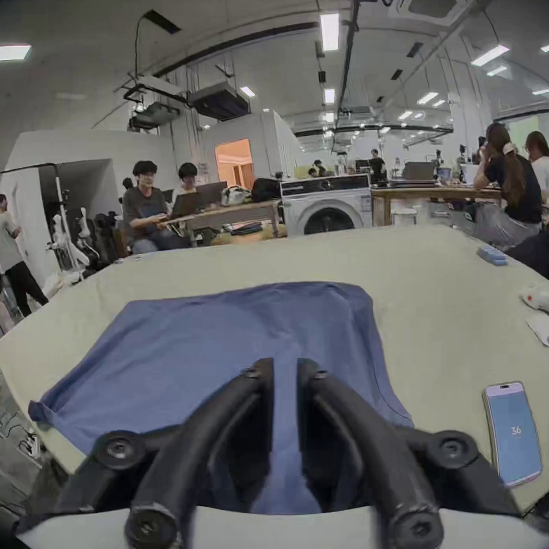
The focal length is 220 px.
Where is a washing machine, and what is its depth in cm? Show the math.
Pixel: (319, 205)
Edge pixels: (283, 209), (371, 199)
Apparent span = √((371 − 283)² + (209 − 199)²) = 89 px
Real span ≈ 58.0 cm
Depth = focal length × real span / apparent span = 220 × 58.0 / 89 = 143.4 cm
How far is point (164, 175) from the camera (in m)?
5.234
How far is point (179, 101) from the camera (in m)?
4.534
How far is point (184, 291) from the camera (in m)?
0.629
